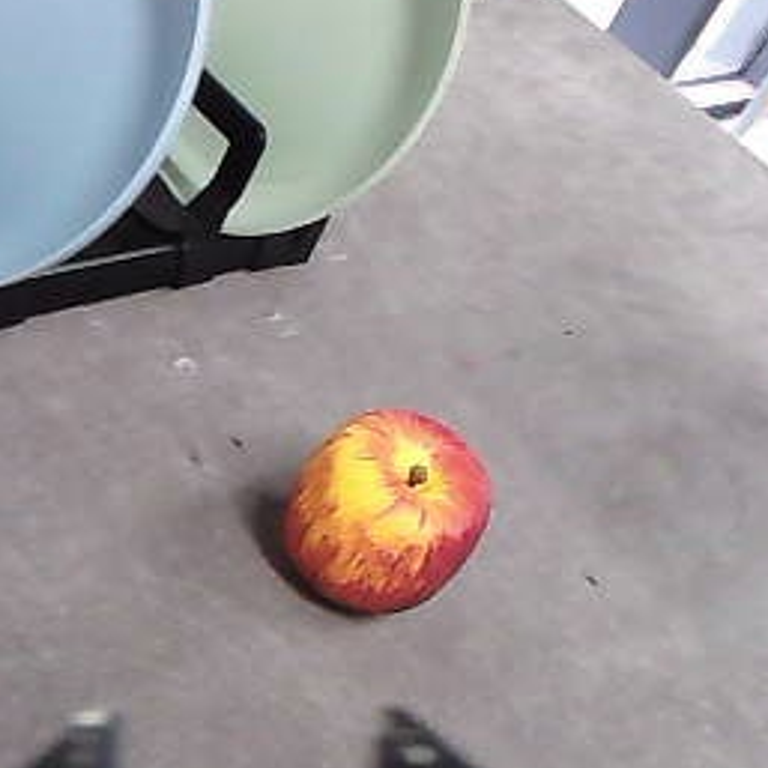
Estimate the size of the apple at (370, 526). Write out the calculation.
Actual span ~ 7.6 cm
Edges: (311, 586), (459, 438)
Span in pixels = sqrt((459 - 311)**2 + (586 - 438)**2) = 209 px
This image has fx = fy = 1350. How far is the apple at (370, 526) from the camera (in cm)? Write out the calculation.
Depth = focal length * actual span / span in pixels = 1350 * 7.6 / 209 = 49.1 cm
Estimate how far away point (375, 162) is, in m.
0.584
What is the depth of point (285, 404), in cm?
58.7
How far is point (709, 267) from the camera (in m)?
0.845
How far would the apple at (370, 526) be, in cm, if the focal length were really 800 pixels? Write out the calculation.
Depth = focal length * actual span / span in pixels = 800 * 7.6 / 209 = 29.1 cm
